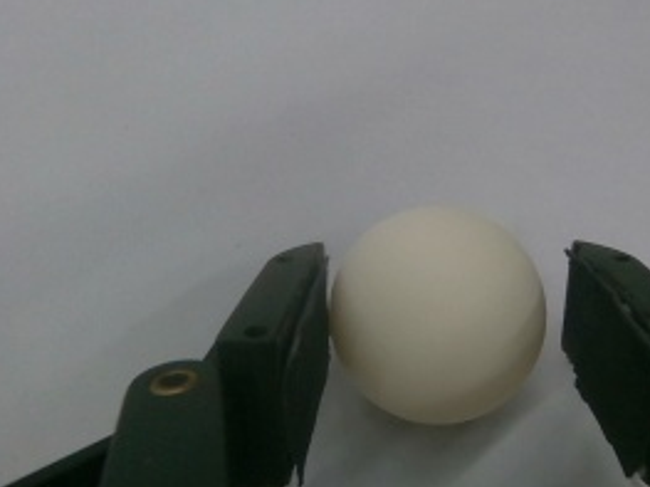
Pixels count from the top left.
How far is the point at x=67, y=176 from where the picture was taken?
145 mm

Estimate the camera's range to the cream ball at x=436, y=315.
74 mm

The point at x=549, y=354 and the point at x=147, y=45: how much farther off is the second one?
60 mm

